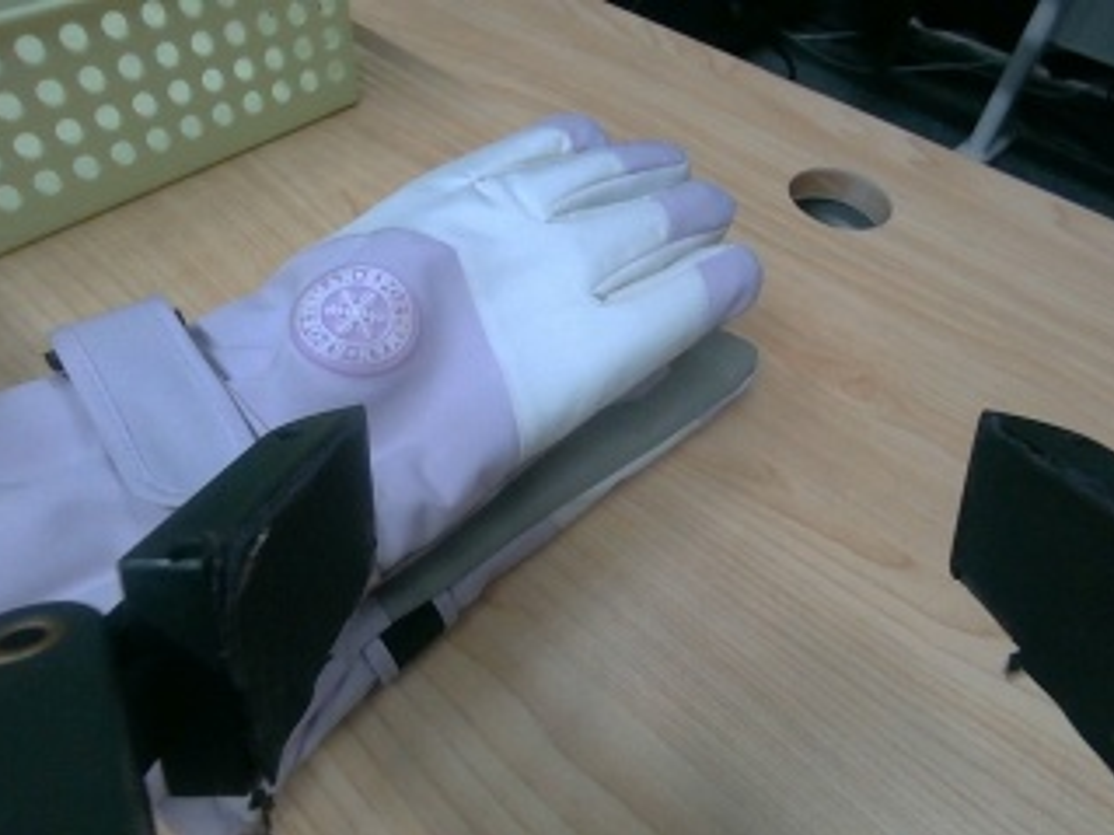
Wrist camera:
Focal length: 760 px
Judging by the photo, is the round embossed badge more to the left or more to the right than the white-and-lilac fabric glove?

Left

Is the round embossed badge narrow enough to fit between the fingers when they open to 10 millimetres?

No

